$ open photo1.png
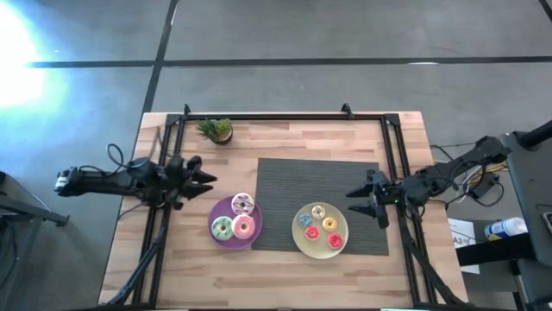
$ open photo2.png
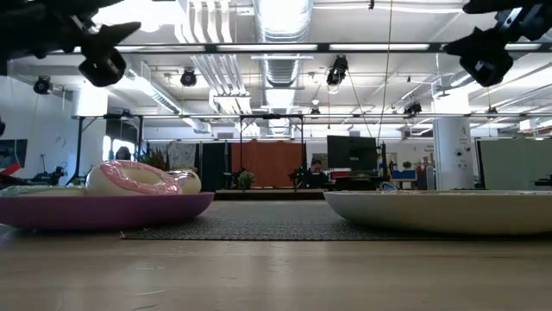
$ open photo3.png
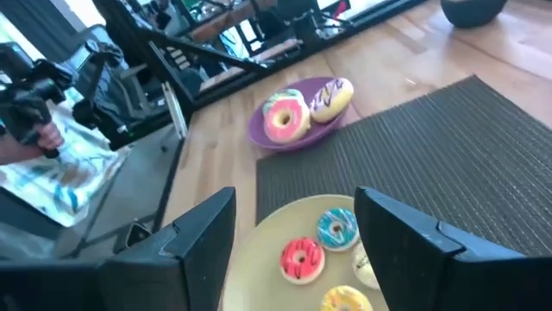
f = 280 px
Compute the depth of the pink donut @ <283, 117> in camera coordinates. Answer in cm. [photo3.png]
It's roughly 48cm from the lens.

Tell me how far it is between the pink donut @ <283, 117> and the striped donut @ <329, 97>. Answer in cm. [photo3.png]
They're about 8cm apart.

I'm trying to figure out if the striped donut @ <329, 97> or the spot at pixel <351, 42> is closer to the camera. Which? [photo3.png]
The striped donut @ <329, 97> is in front.

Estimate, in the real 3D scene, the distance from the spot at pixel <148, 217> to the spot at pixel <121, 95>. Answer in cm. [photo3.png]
Looks like 48cm.

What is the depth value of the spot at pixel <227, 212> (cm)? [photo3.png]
9cm.

